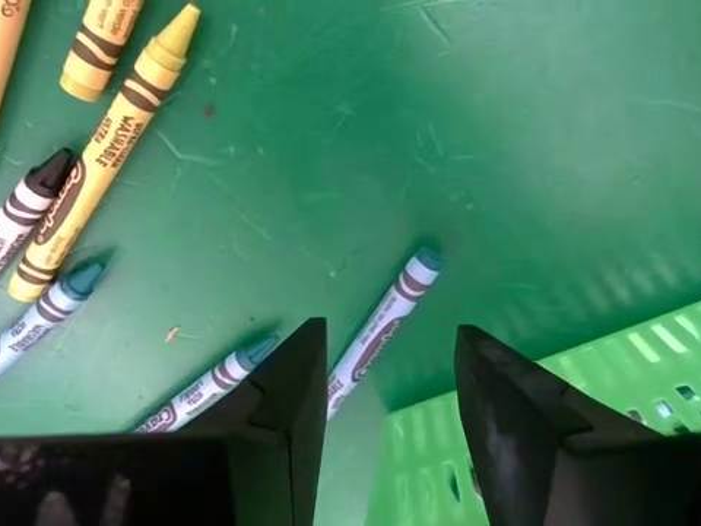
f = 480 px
the green tray at pixel 637,382 up/down offset (gripper frame) ... 2 cm down.
the green tray at pixel 637,382 depth ... 13 cm.
the green tray at pixel 637,382 side relative to gripper (left/right) ... Right.
remaining gripper advance to the blue crayon at pixel 381,329 ... 3 cm.
